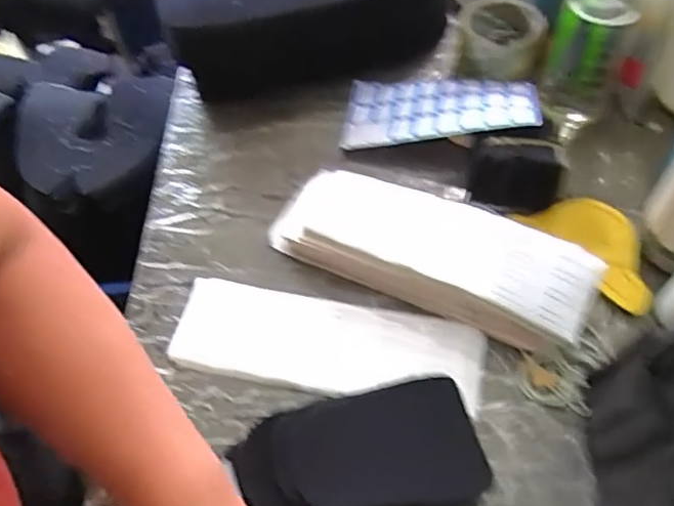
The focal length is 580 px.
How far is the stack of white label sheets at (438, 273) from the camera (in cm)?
53.6
